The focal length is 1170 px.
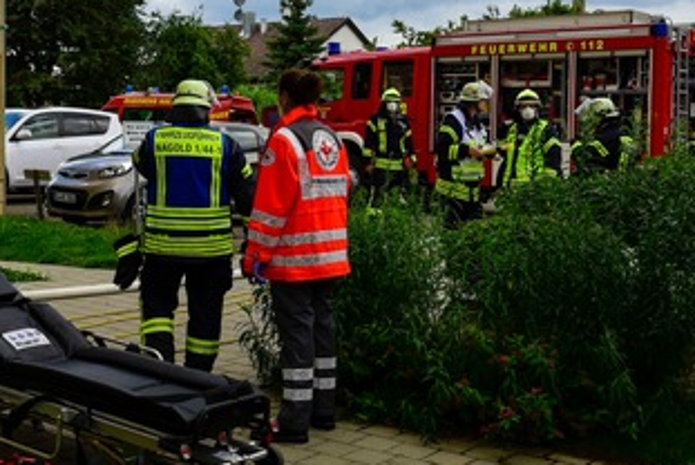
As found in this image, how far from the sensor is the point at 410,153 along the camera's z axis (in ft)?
47.9

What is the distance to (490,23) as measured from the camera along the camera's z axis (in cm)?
2044

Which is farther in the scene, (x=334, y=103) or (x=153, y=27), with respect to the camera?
(x=153, y=27)

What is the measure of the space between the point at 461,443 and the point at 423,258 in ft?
3.99

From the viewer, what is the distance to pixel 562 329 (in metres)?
6.57

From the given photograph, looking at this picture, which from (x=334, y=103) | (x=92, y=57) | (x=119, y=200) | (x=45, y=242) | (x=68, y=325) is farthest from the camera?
(x=92, y=57)

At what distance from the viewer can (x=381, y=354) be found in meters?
7.01

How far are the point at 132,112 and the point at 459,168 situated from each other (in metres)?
15.6

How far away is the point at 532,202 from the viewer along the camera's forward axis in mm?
7122

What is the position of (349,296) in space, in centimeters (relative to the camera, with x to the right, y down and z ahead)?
(1, 39, 716)

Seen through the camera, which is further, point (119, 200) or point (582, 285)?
point (119, 200)

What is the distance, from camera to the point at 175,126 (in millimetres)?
6626

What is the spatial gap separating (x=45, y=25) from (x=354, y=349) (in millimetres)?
43338

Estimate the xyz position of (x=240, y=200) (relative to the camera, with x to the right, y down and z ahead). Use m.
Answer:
(-0.61, -0.19, 6.71)

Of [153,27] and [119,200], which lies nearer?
[119,200]

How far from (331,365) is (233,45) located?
49.7 m

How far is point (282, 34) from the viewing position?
67361 mm

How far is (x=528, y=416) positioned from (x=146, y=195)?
8.09 feet

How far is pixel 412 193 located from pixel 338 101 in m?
14.6

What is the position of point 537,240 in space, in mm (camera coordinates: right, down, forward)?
(1079, 43, 6647)

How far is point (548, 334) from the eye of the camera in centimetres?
661

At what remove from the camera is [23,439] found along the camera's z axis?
6.29m

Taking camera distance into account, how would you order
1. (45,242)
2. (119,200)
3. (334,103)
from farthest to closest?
(334,103), (119,200), (45,242)
